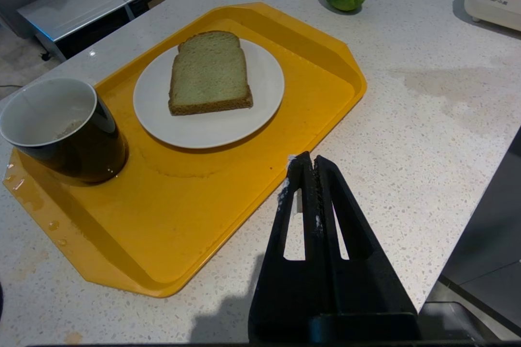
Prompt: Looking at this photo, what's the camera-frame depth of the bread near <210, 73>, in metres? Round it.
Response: Its depth is about 0.43 metres.

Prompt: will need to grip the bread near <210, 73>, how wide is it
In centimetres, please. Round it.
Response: The bread near <210, 73>: about 10 centimetres.

